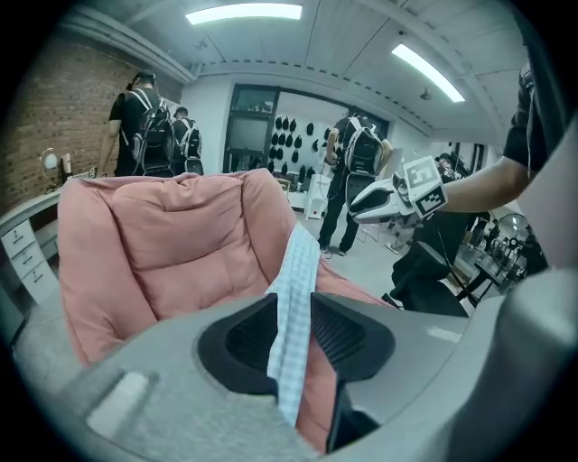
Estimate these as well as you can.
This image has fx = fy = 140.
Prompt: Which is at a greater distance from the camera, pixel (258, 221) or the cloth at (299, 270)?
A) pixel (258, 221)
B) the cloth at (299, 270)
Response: A

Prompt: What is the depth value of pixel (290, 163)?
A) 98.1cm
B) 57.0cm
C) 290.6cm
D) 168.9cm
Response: C

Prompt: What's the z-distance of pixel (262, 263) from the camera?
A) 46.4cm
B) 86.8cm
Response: A

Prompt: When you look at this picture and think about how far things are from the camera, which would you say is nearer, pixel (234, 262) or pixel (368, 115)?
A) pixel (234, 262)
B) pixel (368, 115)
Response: A

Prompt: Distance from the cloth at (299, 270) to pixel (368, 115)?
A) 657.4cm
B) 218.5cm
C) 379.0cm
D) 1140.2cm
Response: C

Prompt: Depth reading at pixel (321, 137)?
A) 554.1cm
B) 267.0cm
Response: B

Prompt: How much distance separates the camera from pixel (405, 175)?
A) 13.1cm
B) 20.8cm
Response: B

